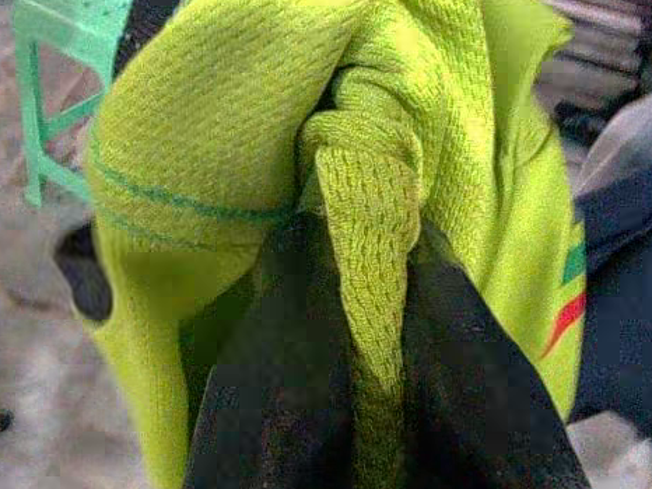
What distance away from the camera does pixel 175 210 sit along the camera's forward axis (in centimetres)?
8.0

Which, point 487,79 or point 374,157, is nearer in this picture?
point 374,157

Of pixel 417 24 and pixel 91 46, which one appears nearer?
pixel 417 24

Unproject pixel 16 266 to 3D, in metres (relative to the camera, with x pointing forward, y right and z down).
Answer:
(0.853, -0.474, 0.034)

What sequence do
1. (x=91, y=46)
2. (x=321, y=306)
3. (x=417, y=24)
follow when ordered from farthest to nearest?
1. (x=91, y=46)
2. (x=417, y=24)
3. (x=321, y=306)

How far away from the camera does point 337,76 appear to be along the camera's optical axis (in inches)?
3.26

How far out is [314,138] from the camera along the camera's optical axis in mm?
80

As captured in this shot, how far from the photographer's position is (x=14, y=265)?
0.85m

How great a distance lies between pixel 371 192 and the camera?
0.233 feet

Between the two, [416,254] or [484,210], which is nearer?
[416,254]

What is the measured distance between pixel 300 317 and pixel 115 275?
41 millimetres

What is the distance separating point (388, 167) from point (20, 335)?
864 mm

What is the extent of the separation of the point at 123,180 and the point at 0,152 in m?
1.05

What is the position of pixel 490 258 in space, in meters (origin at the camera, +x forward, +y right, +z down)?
(0.116, 0.033, 0.003)

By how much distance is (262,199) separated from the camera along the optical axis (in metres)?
0.09

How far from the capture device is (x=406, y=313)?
68 millimetres

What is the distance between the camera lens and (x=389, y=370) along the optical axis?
66 mm

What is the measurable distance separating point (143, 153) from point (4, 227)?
3.094 ft

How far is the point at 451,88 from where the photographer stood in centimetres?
9.2

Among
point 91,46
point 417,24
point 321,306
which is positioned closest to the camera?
point 321,306

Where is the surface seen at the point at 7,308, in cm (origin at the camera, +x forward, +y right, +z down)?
(81.9, -46.5, 9.4)

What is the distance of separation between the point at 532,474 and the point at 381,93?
5.3 centimetres
